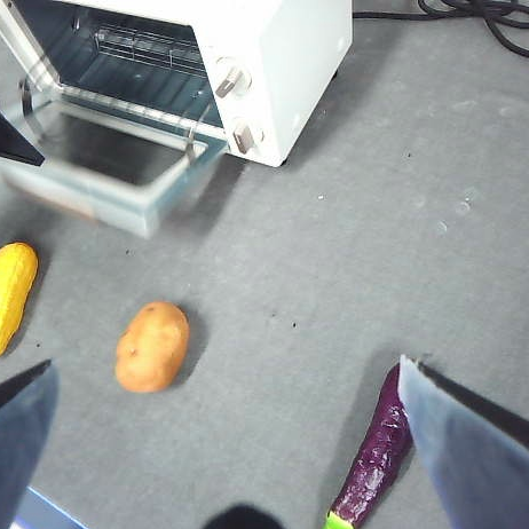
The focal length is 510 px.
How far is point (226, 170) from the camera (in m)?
0.620
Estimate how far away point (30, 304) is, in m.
0.589
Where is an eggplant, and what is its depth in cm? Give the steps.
Pixel: (388, 440)
Endpoints: (356, 454), (397, 472)
Size in pixels = sqrt((397 - 356)^2 + (472 - 454)^2) = 45 px
Real size ≈ 3.5 cm
Distance = focal length * real size / size in pixels = 510 * 3.5 / 45 = 39.7 cm
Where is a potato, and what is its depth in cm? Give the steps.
Pixel: (154, 342)
Endpoints: (144, 392), (159, 303)
Size in pixels = sqrt((159 - 144)^2 + (392 - 303)^2) = 90 px
Real size ≈ 8.6 cm
Distance = focal length * real size / size in pixels = 510 * 8.6 / 90 = 48.7 cm
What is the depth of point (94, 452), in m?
0.500
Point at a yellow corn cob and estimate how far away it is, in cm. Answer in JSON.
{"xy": [14, 266], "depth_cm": 57.0}
